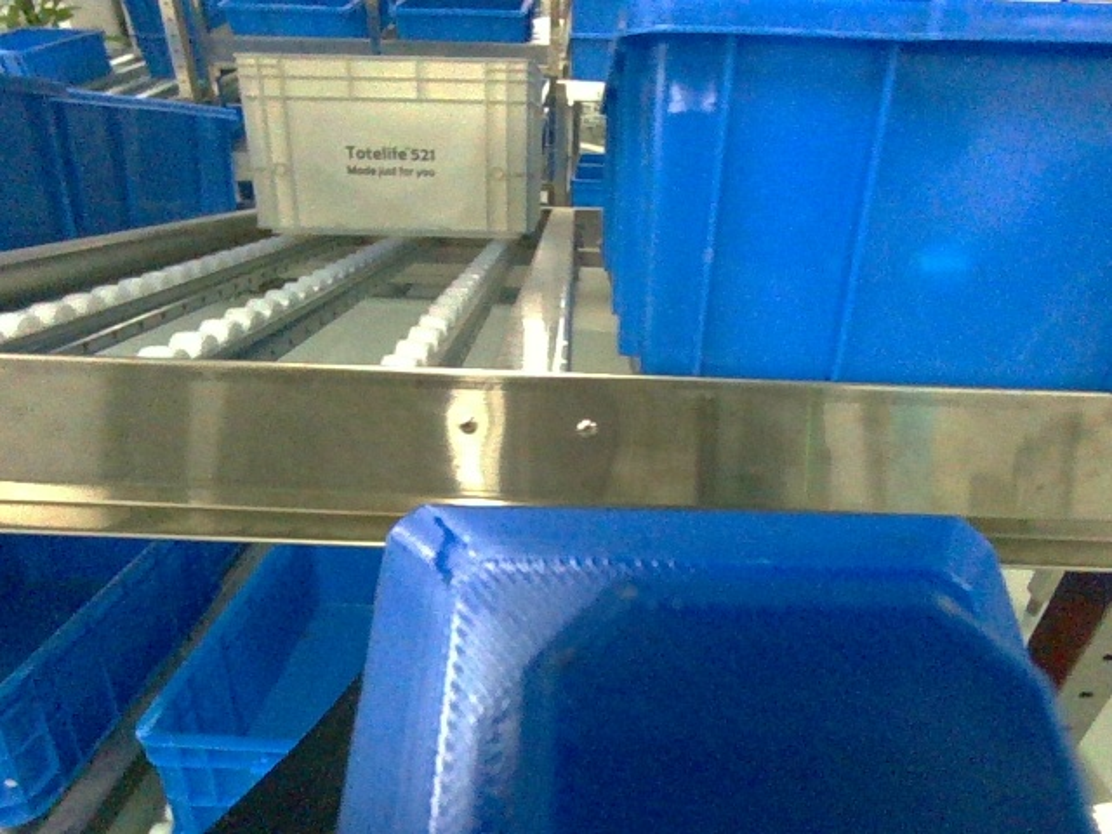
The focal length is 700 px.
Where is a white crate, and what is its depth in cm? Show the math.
Location: (369, 146)
Edges: (386, 233), (390, 57)
Apparent span = sqrt((390 - 386)**2 + (233 - 57)**2) = 176 px
True span ~ 21.4 cm
Depth = focal length * true span / apparent span = 700 * 21.4 / 176 = 85.1 cm
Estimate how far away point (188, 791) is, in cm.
62.5
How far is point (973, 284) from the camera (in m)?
0.313
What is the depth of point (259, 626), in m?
0.813
